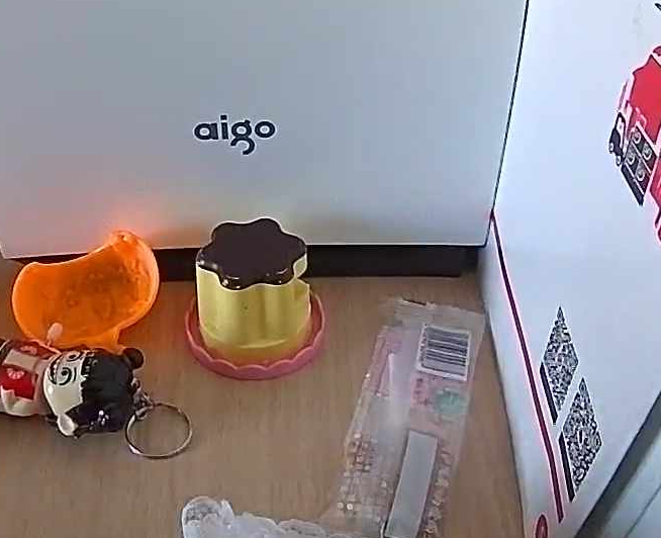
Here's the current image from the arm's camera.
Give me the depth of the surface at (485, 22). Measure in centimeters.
About 25.4 cm
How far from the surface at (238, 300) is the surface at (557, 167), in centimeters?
About 12.5 cm
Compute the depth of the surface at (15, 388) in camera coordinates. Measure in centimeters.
About 25.6 cm
